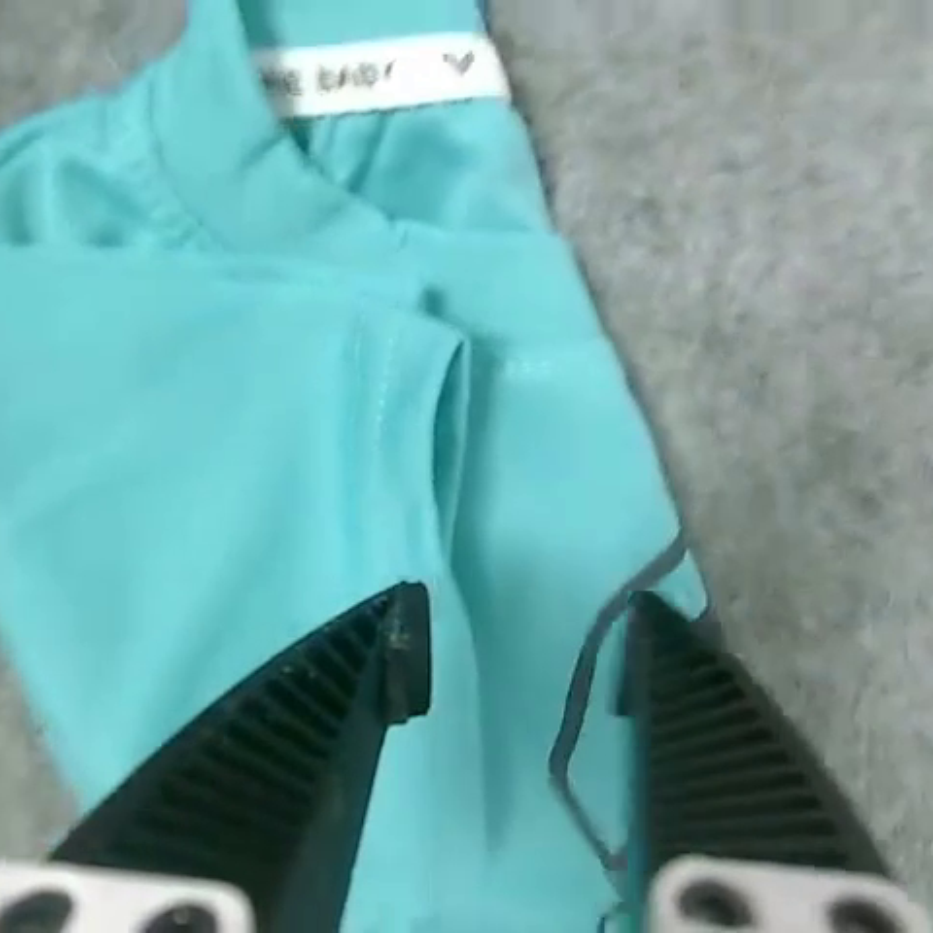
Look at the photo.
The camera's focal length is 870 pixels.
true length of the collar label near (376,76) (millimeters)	42
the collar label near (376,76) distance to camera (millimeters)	158
